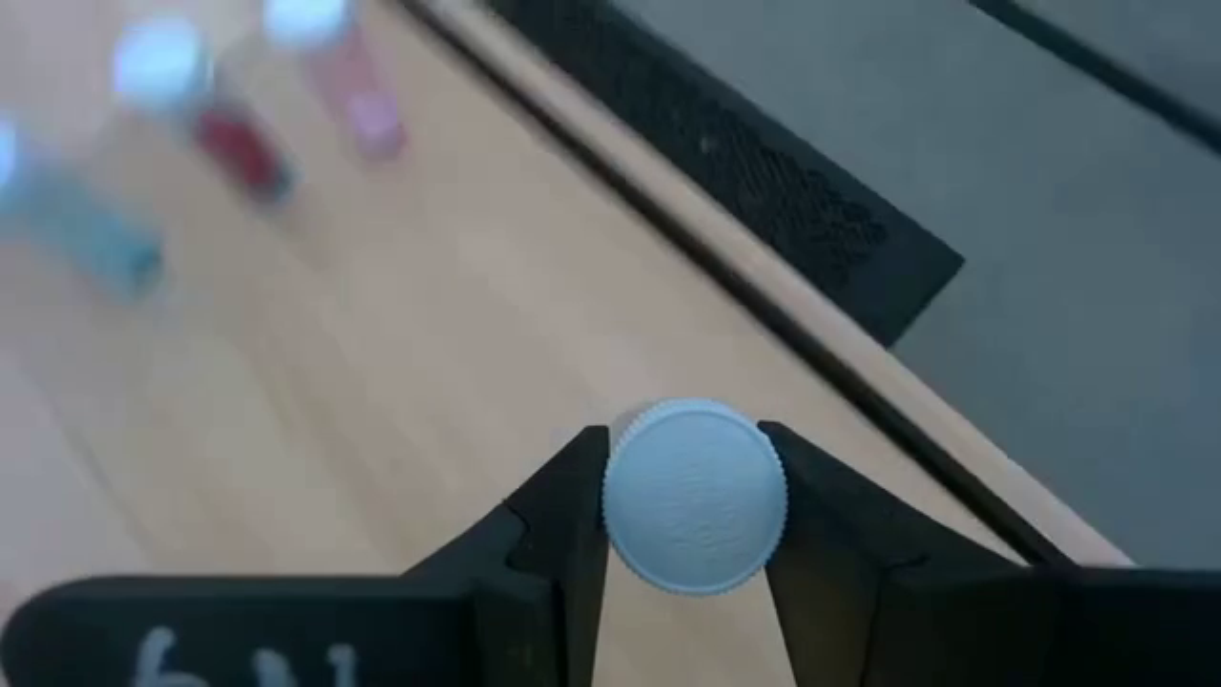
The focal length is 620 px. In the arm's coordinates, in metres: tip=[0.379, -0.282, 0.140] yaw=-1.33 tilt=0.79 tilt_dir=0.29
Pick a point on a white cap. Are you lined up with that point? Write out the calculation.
White cap: at (693, 485)
Where the gripper would land if lowered vertically: (677, 451)
Offset right in the image ≈ 0.000 m
Offset up in the image ≈ -0.011 m
Image right, in the arm's axes = (cos(yaw), sin(yaw)) = (cos(-1.33), sin(-1.33)) = (0.238, -0.971)
Image up, in the arm's axes = (-sin(yaw), cos(yaw)) = (0.971, 0.238)
Move = offset right × image right + offset up × image up = 0.000 × (0.238, -0.971) + (-0.011) × (0.971, 0.238) = (-0.011, -0.003) m
New position = tip + move = (0.379, -0.282) + (-0.011, -0.003) = (0.368, -0.285) m
Distance to move = √((-0.011)² + (-0.003)²) = 0.011 m
Lined up (within 0.02 m)? 0.011 < 0.02, so yes
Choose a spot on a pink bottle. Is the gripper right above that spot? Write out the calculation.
Pink bottle: at (315, 39)
Where the gripper would land if lowered vertically: (677, 451)
Offset right in the image ≈ -0.109 m
Offset up in the image ≈ 0.140 m
Image right, in the arm's axes = (cos(yaw), sin(yaw)) = (cos(-1.33), sin(-1.33)) = (0.238, -0.971)
Image up, in the arm's axes = (-sin(yaw), cos(yaw)) = (0.971, 0.238)
Move = offset right × image right + offset up × image up = -0.109 × (0.238, -0.971) + 0.140 × (0.971, 0.238) = (0.110, 0.139) m
New position = tip + move = (0.379, -0.282) + (0.110, 0.139) = (0.489, -0.143) m
Distance to move = √(0.110² + 0.139²) = 0.177 m
Lined up (within 0.02 m)? 0.177 ≥ 0.02, so no
